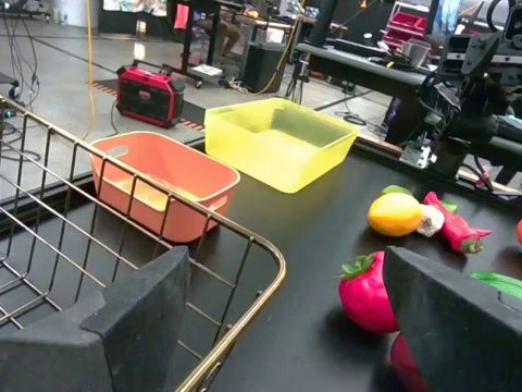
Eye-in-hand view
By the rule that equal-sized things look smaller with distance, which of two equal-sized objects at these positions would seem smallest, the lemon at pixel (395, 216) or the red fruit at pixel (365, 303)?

the lemon

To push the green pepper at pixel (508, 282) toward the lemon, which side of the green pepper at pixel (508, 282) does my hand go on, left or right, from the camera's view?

right

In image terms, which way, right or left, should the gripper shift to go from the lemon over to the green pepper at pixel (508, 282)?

right

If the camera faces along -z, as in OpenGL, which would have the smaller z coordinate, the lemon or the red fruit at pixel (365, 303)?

the lemon

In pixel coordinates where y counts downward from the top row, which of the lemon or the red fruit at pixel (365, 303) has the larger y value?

the red fruit

